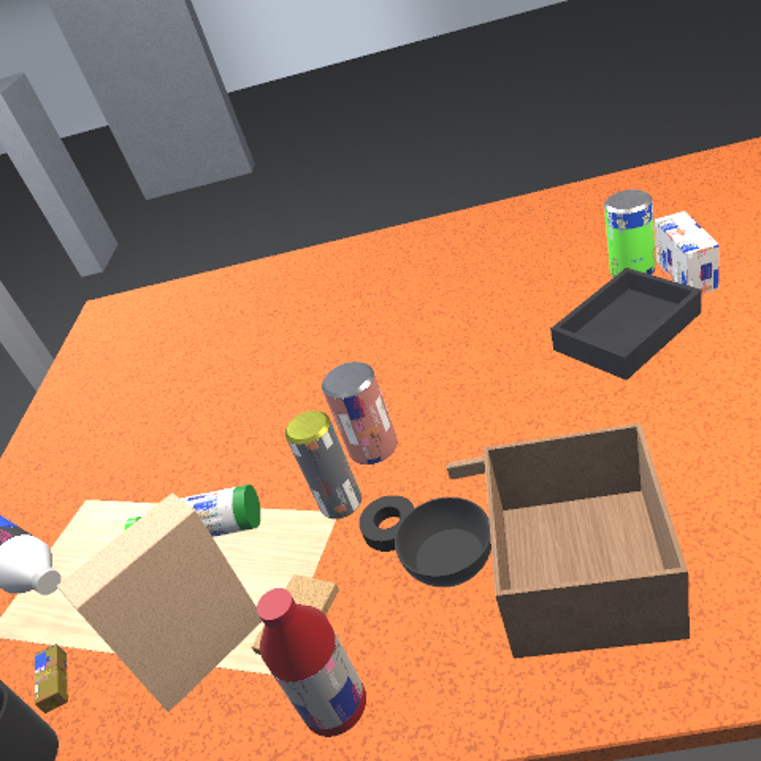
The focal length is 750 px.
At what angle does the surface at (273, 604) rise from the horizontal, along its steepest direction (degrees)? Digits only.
0
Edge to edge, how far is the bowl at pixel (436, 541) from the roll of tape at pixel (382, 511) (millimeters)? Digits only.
9
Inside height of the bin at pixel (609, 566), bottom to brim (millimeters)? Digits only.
97
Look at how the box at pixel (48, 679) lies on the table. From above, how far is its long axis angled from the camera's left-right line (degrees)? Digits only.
69
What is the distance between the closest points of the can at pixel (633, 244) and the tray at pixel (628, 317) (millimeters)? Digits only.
13
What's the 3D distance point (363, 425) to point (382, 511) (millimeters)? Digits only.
107
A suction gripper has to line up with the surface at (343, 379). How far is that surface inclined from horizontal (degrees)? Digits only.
0
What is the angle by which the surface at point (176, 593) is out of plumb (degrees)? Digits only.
0
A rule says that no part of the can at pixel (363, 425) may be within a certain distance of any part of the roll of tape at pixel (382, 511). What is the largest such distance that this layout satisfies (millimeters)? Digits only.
74
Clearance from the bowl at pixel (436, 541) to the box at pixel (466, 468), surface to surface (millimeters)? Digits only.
68
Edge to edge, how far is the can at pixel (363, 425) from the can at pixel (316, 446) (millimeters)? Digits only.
37
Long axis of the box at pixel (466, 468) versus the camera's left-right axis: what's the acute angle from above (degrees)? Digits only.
0
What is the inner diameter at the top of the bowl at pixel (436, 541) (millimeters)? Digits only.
99
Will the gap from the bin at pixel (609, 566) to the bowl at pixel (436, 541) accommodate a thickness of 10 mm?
No
